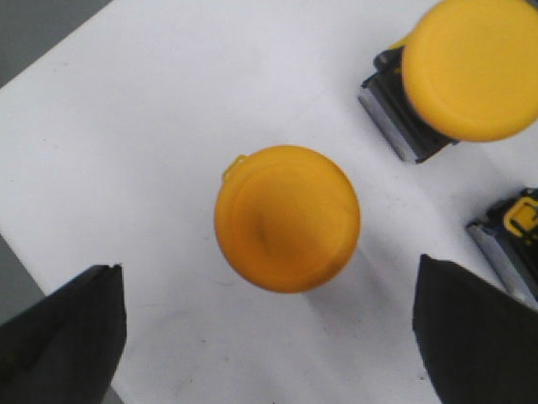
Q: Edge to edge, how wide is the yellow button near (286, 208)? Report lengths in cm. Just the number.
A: 3.8
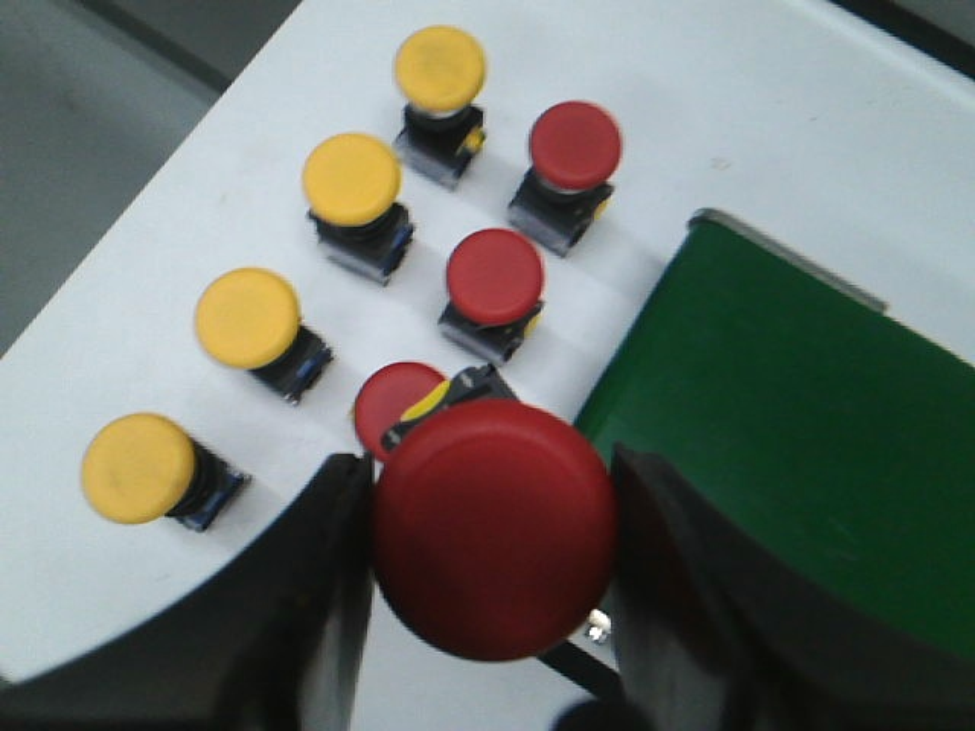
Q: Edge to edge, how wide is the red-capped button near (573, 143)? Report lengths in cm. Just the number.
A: 3.7
